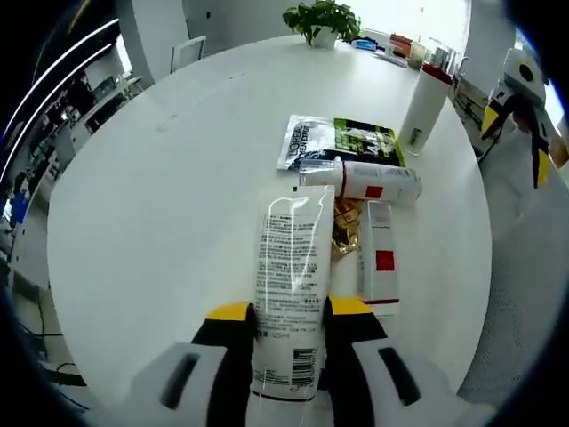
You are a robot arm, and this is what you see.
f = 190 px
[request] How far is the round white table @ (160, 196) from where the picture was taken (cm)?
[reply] Looks like 18.9 centimetres.
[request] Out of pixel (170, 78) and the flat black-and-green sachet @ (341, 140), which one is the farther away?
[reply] Pixel (170, 78) is more distant.
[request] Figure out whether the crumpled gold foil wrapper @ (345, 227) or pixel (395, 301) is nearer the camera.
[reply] Pixel (395, 301) sits closer.
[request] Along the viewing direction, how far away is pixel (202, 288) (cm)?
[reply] I'd say 13.8 centimetres.
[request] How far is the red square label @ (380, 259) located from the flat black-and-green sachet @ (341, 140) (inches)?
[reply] Looks like 6.3 inches.
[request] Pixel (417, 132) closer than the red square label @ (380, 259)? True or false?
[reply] False.
